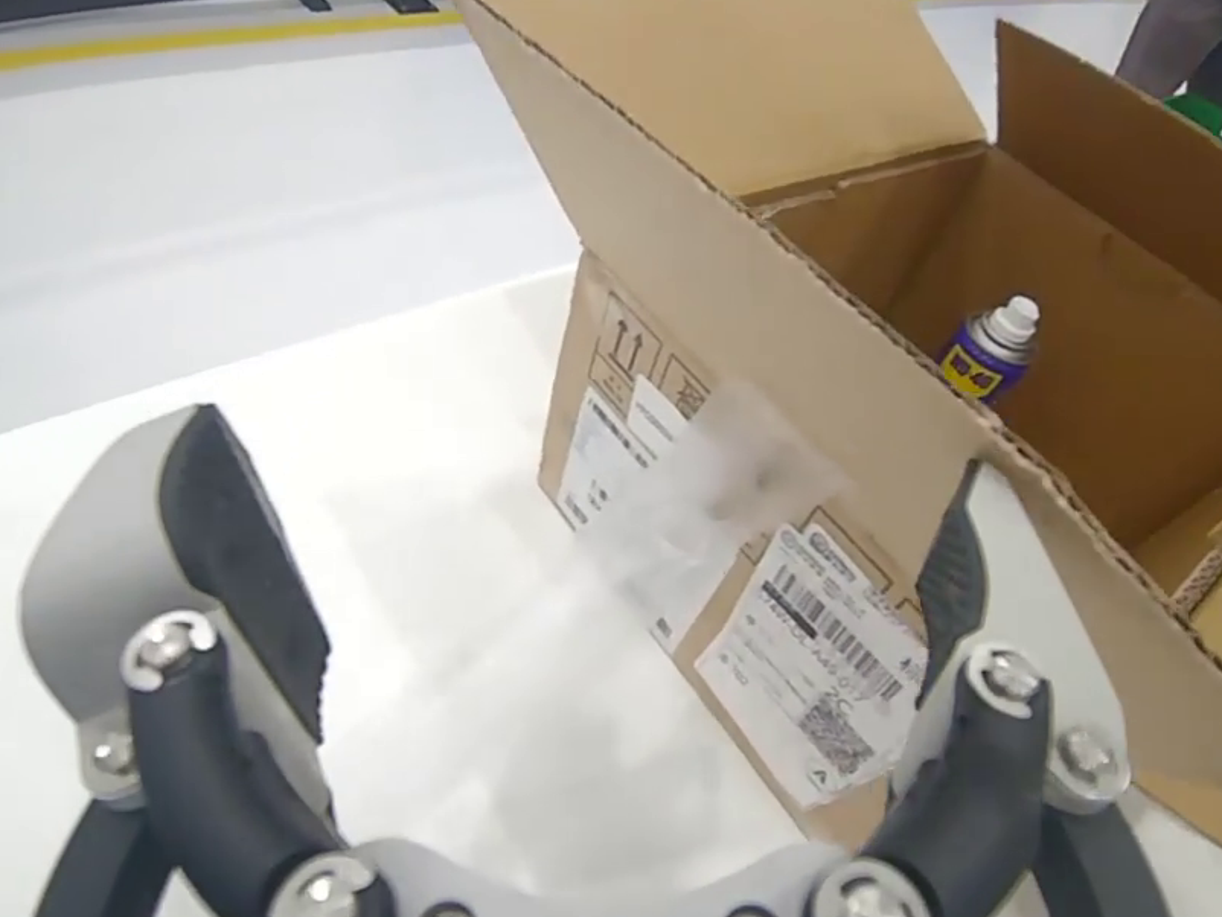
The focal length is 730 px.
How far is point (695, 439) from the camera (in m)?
0.268
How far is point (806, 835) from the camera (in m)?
0.311
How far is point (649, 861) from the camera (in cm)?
29.9
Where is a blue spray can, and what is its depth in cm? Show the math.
Location: (985, 351)
Endpoints: (969, 320), (1023, 374)
Span in the image = √((1023 − 969)² + (374 − 320)²) = 76 px
Real span ≈ 4.1 cm
Distance from the camera = focal length × real span ÷ span in the image = 730 × 4.1 ÷ 76 = 39.4 cm
